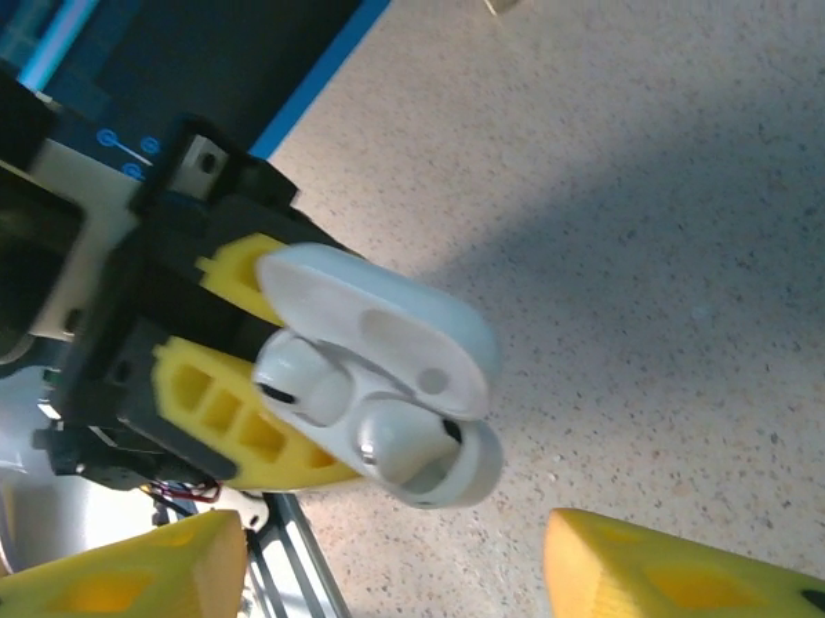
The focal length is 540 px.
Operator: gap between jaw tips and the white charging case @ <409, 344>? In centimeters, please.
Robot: approximately 3.4 centimeters
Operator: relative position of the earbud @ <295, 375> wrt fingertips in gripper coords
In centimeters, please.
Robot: left by 2.0 centimeters / up by 1.4 centimeters / forward by 3.1 centimeters
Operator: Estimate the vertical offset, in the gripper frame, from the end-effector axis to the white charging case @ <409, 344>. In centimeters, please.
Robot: up by 2.6 centimeters
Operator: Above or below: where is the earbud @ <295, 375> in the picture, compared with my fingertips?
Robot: above
